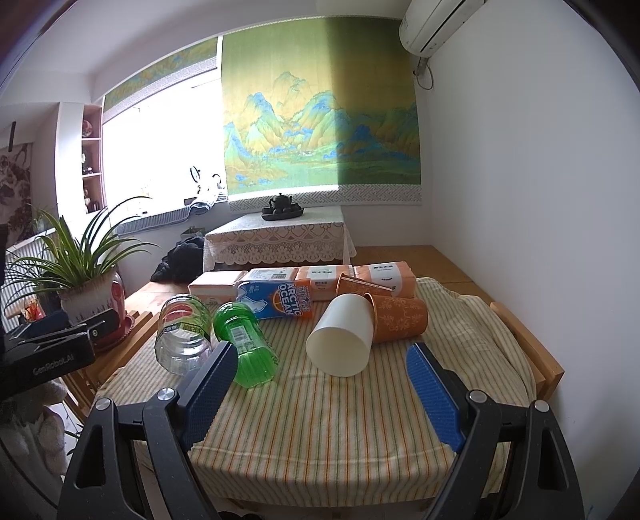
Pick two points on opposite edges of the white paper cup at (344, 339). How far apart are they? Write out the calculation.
Physical size ≈ 10.7 cm
Edges: (324, 371), (369, 301)
Apparent size = √((369 − 324)² + (371 − 301)²) = 83 px
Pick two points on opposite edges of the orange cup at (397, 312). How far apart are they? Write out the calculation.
Physical size ≈ 5.8 cm
Edges: (395, 297), (402, 339)
Apparent size = √((402 − 395)² + (339 − 297)²) = 43 px
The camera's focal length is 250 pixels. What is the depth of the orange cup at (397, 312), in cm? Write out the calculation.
Depth = focal length × physical size / apparent size = 250 × 5.8 / 43 = 33.7 cm
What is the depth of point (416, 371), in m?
0.10
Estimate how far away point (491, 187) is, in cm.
89.8
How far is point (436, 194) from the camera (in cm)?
156.3
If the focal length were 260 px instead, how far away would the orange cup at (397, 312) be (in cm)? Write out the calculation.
Depth = focal length × physical size / apparent size = 260 × 5.8 / 43 = 35.1 cm
